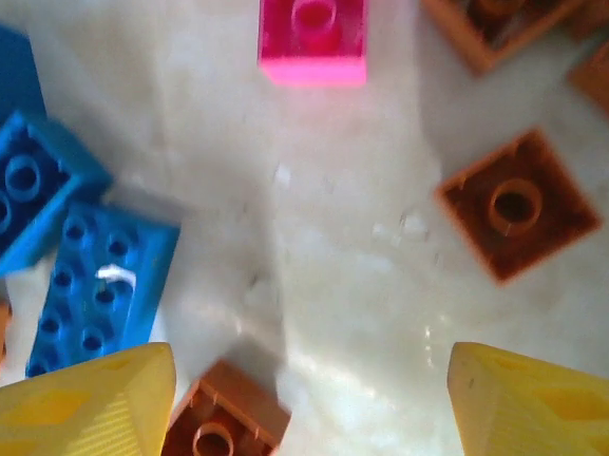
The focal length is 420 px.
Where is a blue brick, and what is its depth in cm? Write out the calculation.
Location: (94, 318)
Opposite edges: (50, 286), (156, 314)
Size in pixels = sqrt((156 - 50)^2 + (314 - 286)^2) = 110 px
Real size ≈ 3.5 cm
Depth = focal length * real size / size in pixels = 420 * 3.5 / 110 = 13.4 cm
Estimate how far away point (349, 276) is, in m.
0.140
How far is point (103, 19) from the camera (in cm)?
15.5
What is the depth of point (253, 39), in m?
0.146
